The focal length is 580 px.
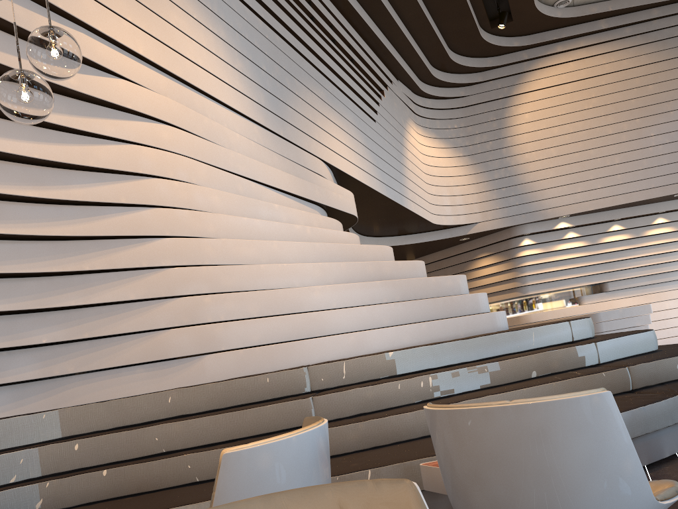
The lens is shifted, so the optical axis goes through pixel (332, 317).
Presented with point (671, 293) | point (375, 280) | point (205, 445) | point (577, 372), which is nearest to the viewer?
point (205, 445)

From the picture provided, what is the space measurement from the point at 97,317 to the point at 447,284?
274cm

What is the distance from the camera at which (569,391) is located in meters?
3.76

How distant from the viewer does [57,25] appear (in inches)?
116

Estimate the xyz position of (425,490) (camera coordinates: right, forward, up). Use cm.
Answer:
(48, 300, -89)

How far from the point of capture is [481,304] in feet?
15.9

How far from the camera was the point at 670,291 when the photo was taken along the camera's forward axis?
1146 cm

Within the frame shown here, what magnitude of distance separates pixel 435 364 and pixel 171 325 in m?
1.76

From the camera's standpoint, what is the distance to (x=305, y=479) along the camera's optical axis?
5.37ft

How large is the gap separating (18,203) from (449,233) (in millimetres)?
8712

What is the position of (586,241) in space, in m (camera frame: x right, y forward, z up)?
(4.78, 10.96, 1.43)

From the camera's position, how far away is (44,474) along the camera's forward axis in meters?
3.12

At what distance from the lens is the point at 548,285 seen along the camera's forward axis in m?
11.2

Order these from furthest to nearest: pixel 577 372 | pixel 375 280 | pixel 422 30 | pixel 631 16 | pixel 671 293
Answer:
pixel 671 293 > pixel 631 16 > pixel 422 30 > pixel 375 280 > pixel 577 372

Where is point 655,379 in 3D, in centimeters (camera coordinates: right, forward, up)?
(221, 399, -42)

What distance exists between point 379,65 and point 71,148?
21.6 feet

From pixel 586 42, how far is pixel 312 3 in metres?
6.17

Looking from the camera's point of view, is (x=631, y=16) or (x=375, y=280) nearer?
(x=375, y=280)

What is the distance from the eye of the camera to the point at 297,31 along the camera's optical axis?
584cm

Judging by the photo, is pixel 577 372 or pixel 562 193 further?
pixel 562 193

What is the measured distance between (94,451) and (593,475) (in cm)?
262

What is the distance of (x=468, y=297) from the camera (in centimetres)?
477

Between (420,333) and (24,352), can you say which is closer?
(24,352)
